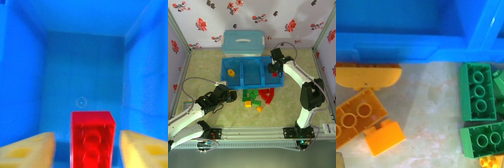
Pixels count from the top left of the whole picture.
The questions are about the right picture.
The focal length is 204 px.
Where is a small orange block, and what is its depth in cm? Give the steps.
Position in the image: (385, 137)
Edges: (367, 144), (399, 126)
Size in pixels = √((399 - 367)² + (144 - 126)²) = 37 px
Real size ≈ 3.1 cm
Depth = focal length × real size / size in pixels = 204 × 3.1 / 37 = 17.1 cm
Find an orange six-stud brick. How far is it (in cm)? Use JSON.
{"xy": [348, 120], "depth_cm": 18.3}
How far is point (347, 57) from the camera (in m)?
0.176
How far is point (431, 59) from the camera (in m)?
0.206
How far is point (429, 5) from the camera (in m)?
0.253
